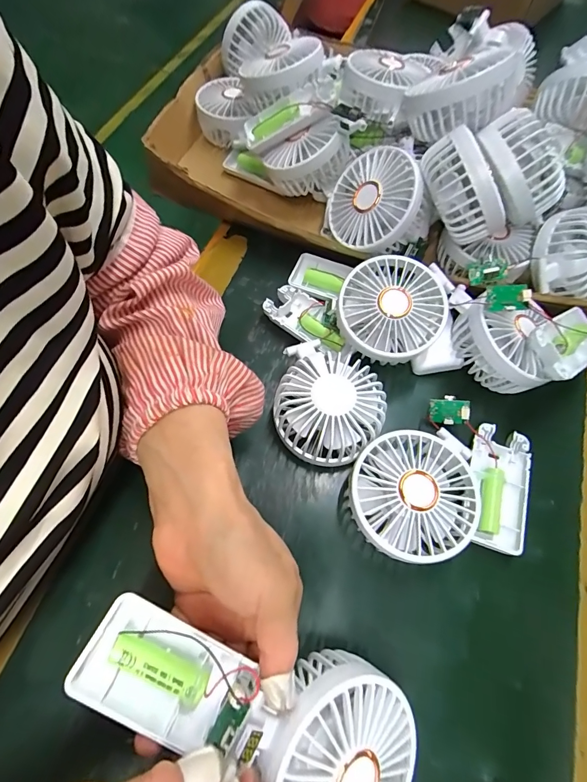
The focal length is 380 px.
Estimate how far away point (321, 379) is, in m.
0.300
